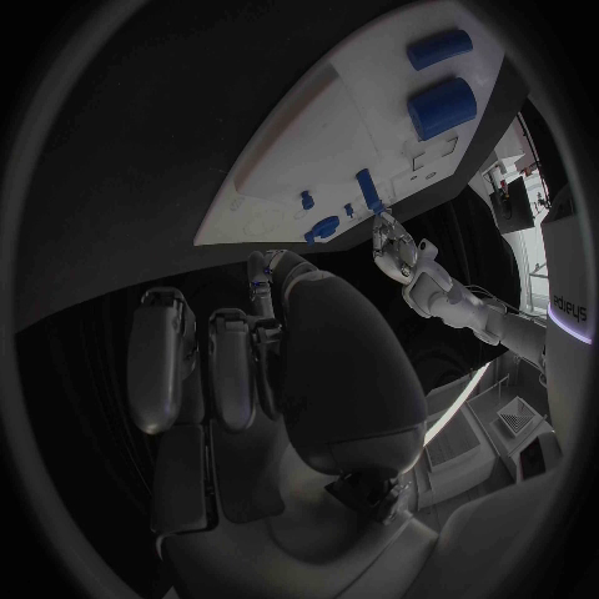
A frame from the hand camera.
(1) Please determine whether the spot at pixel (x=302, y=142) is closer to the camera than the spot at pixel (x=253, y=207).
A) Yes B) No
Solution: A
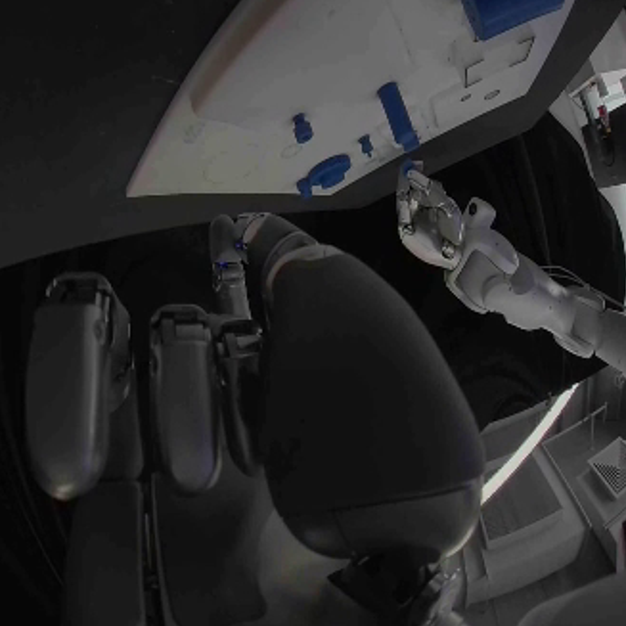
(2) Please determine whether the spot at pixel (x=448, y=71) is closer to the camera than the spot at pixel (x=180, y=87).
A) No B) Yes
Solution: A
